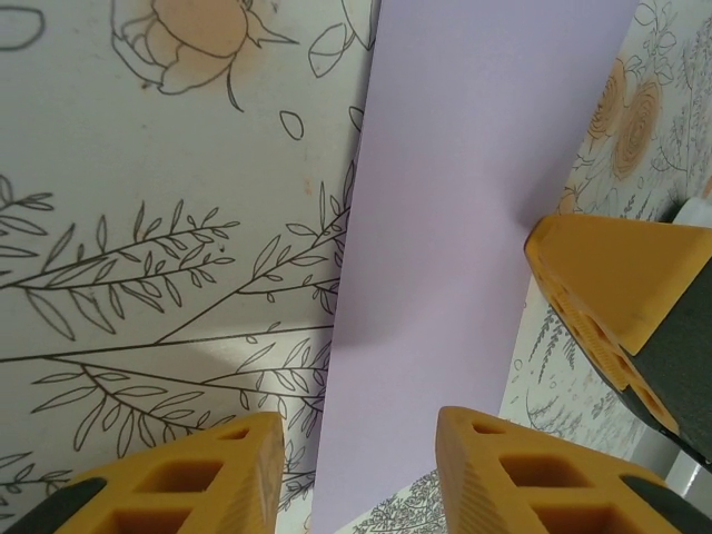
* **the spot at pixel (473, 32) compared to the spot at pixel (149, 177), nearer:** the spot at pixel (149, 177)
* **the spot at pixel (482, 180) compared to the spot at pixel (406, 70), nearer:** the spot at pixel (406, 70)
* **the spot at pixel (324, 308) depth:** 9.8 centimeters
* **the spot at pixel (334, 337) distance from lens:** 10.4 centimeters
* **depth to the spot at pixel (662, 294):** 10.4 centimeters
